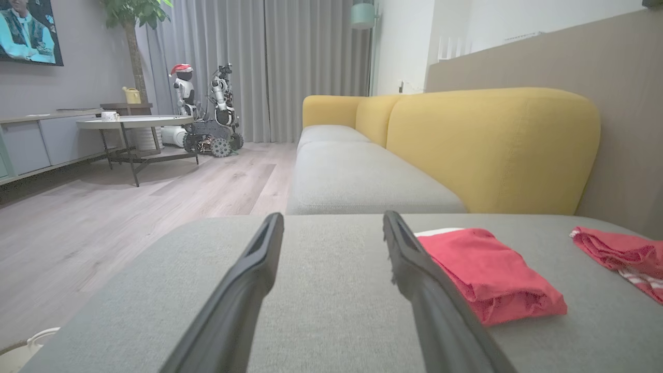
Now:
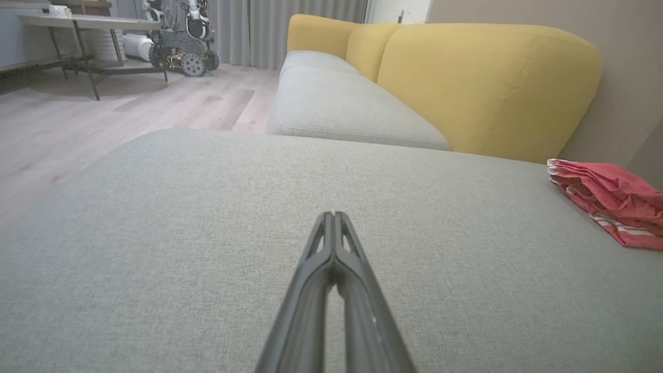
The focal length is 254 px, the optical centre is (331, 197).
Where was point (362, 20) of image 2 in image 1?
[367, 93]
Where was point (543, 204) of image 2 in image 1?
[565, 266]
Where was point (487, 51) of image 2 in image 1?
[483, 115]
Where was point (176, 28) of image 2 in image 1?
[206, 118]
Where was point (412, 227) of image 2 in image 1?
hidden
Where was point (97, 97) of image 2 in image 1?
[137, 184]
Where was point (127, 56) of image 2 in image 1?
[164, 144]
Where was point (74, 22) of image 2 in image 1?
[121, 123]
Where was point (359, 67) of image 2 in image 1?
[368, 135]
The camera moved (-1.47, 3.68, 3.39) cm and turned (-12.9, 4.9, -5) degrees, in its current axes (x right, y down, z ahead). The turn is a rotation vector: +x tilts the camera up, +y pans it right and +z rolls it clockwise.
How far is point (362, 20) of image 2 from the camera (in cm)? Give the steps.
Same point in image 1: (367, 93)
Lens distortion: small
With the camera's turn undone = (367, 93) rotated by (12.9, -4.9, 5) degrees = (361, 23)
Disparity in y = 23 - 20 = 3 px, too small to triangulate
Depth by eye ≈ 323.0 cm
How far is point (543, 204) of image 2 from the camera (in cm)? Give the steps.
Same point in image 1: (565, 266)
Lens distortion: too large to triangulate
Depth by eye ≈ 40.9 cm
